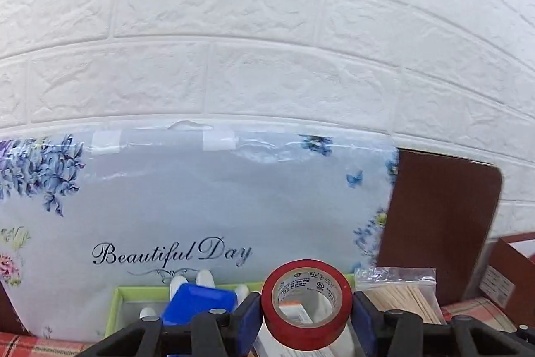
**Question:** Looking at this photo, what's the depth of the red tape roll?
**Answer:** ~15 centimeters

**Question:** Tell me if the red tape roll is wider than 7.4 centimeters. Yes or no?
**Answer:** no

